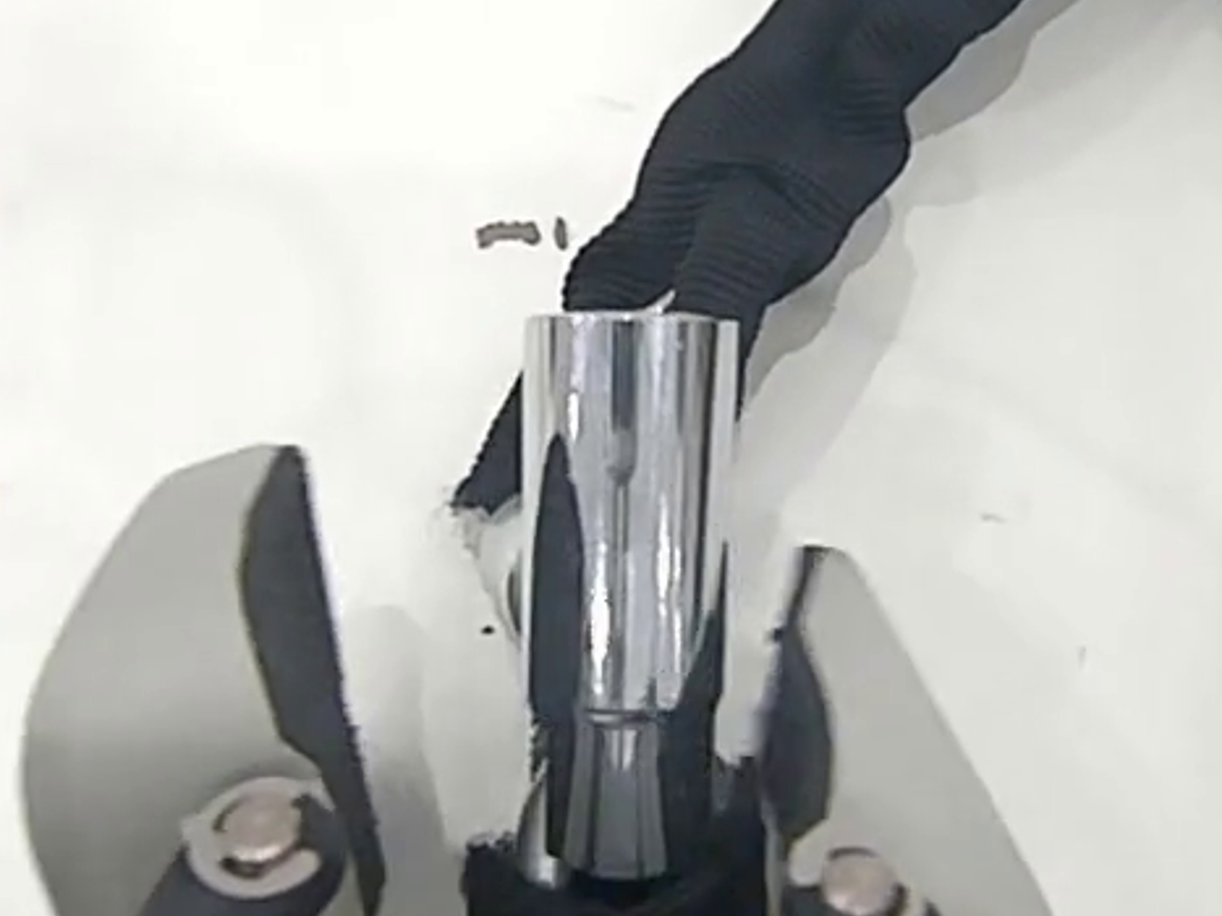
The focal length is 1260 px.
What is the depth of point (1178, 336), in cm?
14.2
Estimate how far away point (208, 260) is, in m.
0.163
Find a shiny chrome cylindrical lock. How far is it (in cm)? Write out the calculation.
Pixel: (626, 399)
Opposite edges: (616, 879), (631, 311)
Span in the image = sqrt((631 - 616)^2 + (879 - 311)^2) = 568 px
Physical span: about 5.0 cm
Distance from the camera = focal length * physical span / span in the image = 1260 * 5.0 / 568 = 11.1 cm
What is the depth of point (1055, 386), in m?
0.142
